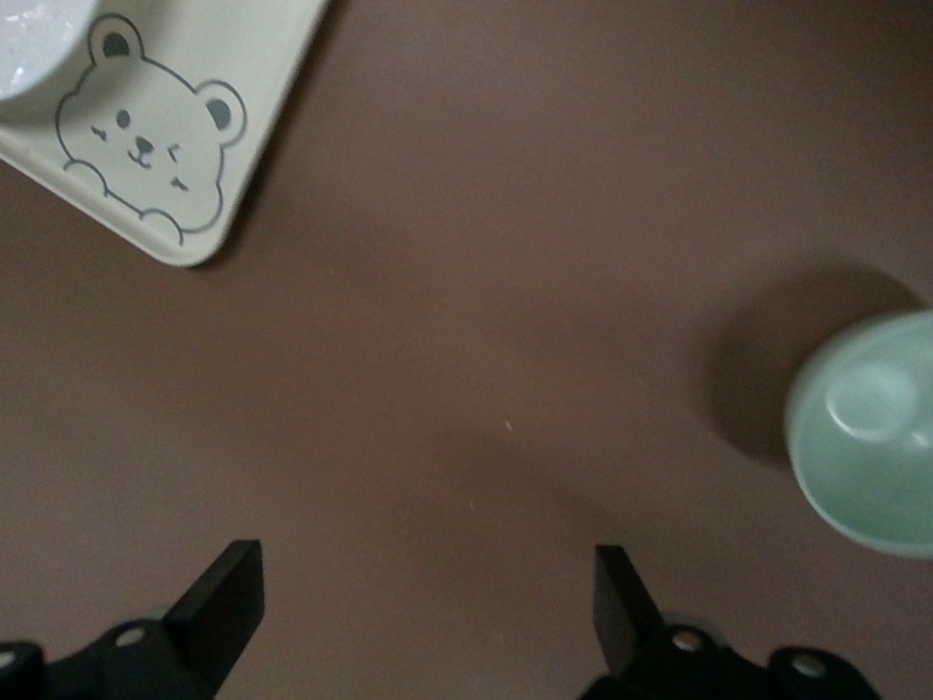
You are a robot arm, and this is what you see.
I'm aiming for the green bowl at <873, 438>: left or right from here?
right
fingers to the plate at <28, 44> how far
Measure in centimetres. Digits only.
37.2
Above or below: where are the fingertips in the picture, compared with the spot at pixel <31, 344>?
below
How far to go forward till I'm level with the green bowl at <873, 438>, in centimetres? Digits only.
12.7
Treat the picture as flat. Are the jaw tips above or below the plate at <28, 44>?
below
